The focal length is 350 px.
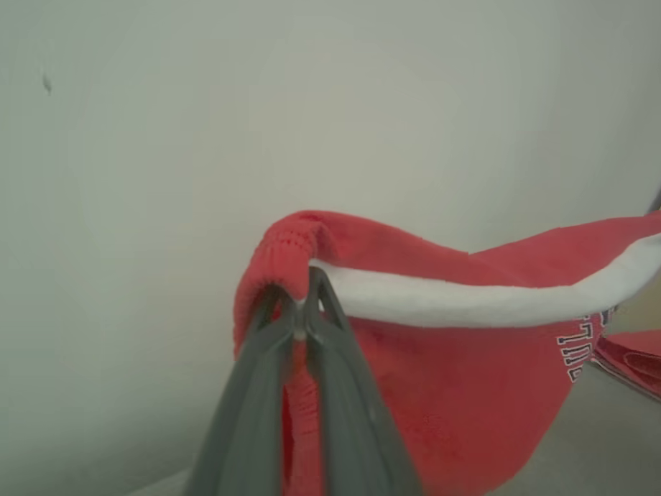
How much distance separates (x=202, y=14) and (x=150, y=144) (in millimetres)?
100

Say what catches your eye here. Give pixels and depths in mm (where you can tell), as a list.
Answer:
- plain pale wall (112,173): 241 mm
- grey table (615,453): 356 mm
- garment (457,395)

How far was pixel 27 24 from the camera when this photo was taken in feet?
0.607

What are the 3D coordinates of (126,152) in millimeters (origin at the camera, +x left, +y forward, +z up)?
(150, 242, 72)

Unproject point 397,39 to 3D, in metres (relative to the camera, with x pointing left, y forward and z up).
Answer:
(-0.065, 0.362, 0.206)

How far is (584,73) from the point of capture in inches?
24.28

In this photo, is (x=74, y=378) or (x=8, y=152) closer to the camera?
(x=8, y=152)

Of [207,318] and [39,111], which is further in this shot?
[207,318]

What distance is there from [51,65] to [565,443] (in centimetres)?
53.6

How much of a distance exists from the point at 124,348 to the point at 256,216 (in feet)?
0.572

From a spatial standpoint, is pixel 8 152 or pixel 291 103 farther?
pixel 291 103

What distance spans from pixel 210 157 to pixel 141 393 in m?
0.242

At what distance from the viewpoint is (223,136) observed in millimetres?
285

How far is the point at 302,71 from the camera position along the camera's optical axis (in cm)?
30.9

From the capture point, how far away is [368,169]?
40.1cm

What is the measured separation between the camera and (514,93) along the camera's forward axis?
1.726ft

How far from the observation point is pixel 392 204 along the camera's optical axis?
17.68 inches

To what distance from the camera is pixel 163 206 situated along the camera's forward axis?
0.894 ft
